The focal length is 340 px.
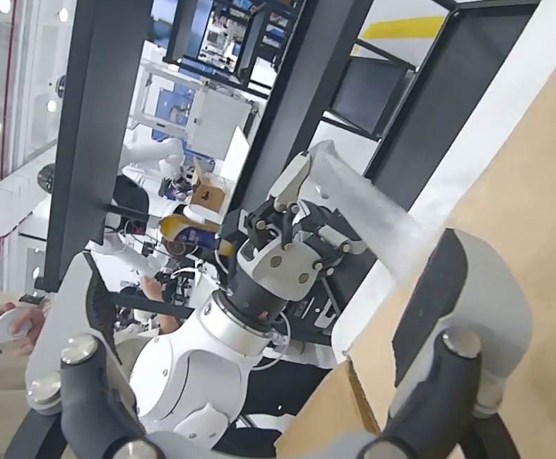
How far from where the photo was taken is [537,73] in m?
0.327

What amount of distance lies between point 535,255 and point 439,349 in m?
0.099

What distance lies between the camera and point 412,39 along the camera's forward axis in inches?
59.16

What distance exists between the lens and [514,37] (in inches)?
24.00

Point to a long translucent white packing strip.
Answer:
(364, 199)

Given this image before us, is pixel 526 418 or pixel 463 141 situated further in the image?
pixel 463 141

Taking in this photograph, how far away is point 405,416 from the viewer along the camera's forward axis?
6.7 centimetres

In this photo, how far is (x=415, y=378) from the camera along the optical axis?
0.248 ft

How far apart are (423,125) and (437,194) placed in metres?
0.455

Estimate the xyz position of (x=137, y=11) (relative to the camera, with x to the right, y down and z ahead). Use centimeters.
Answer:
(-25.8, -39.3, 60.2)

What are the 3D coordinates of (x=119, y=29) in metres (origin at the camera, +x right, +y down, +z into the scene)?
(-0.259, -0.322, 0.540)

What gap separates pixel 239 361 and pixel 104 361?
0.825 feet

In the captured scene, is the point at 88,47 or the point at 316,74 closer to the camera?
the point at 88,47

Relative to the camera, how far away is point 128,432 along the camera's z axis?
0.065 meters

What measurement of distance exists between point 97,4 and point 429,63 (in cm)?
74.6

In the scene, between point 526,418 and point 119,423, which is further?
point 526,418

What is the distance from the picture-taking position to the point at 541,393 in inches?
5.04

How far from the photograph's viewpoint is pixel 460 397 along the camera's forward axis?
0.222 feet
